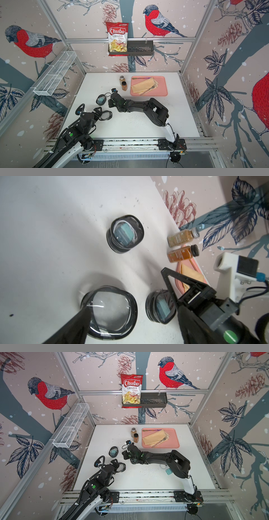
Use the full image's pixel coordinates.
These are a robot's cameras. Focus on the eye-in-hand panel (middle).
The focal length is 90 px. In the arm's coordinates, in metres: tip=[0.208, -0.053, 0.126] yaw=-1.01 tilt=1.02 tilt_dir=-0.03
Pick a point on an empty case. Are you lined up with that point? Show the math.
Empty case: pixel (110, 311)
Where the gripper would land if lowered straight down: (91, 301)
Error right in the image: about 0.042 m
Error up in the image: about -0.021 m
Image right, in the arm's axes = (cos(yaw), sin(yaw)) = (cos(-1.01), sin(-1.01)) = (0.532, -0.847)
Image up, in the arm's axes = (-sin(yaw), cos(yaw)) = (0.847, 0.532)
Move = error right * image right + error up * image up = 0.042 * (0.532, -0.847) + (-0.021) * (0.847, 0.532) = (0.005, -0.047) m
Target = tip + move = (0.208, -0.053) + (0.005, -0.047) = (0.213, -0.100) m
Distance to move = sqrt(0.005^2 + (-0.047)^2) = 0.047 m
Lined up (within 0.02 m)? 0.047 >= 0.02, so no
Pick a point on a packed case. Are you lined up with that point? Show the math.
Packed case: pixel (125, 234)
Where the gripper would land if lowered straight down: (91, 301)
Error right in the image: about 0.045 m
Error up in the image: about 0.138 m
Image right, in the arm's axes = (cos(yaw), sin(yaw)) = (cos(-1.01), sin(-1.01)) = (0.532, -0.847)
Image up, in the arm's axes = (-sin(yaw), cos(yaw)) = (0.847, 0.532)
Move = error right * image right + error up * image up = 0.045 * (0.532, -0.847) + 0.138 * (0.847, 0.532) = (0.141, 0.035) m
Target = tip + move = (0.208, -0.053) + (0.141, 0.035) = (0.349, -0.018) m
Distance to move = sqrt(0.141^2 + 0.035^2) = 0.145 m
Lined up (within 0.02 m)? 0.145 >= 0.02, so no
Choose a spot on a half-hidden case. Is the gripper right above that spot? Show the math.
Half-hidden case: pixel (158, 307)
Where the gripper would land if lowered straight down: (91, 301)
Error right in the image: about 0.168 m
Error up in the image: about -0.022 m
Image right, in the arm's axes = (cos(yaw), sin(yaw)) = (cos(-1.01), sin(-1.01)) = (0.532, -0.847)
Image up, in the arm's axes = (-sin(yaw), cos(yaw)) = (0.847, 0.532)
Move = error right * image right + error up * image up = 0.168 * (0.532, -0.847) + (-0.022) * (0.847, 0.532) = (0.071, -0.154) m
Target = tip + move = (0.208, -0.053) + (0.071, -0.154) = (0.279, -0.207) m
Distance to move = sqrt(0.071^2 + (-0.154)^2) = 0.170 m
Lined up (within 0.02 m)? 0.170 >= 0.02, so no
